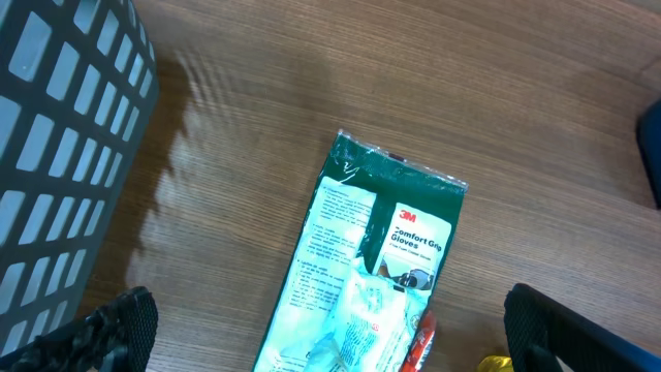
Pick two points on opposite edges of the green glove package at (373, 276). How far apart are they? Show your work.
Actual size ≈ 12.4 cm
Edges: (295, 250), (428, 295)
Size in pixels = sqrt((428 - 295)^2 + (295 - 250)^2) = 140 px
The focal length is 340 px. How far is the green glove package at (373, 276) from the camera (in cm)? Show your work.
Distance from the camera = focal length * actual size / size in pixels = 340 * 12.4 / 140 = 30.1 cm
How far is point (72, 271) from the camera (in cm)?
22.9
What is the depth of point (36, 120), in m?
0.150
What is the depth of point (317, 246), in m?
0.291
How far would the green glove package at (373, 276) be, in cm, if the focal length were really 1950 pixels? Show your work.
Distance from the camera = focal length * actual size / size in pixels = 1950 * 12.4 / 140 = 172.7 cm
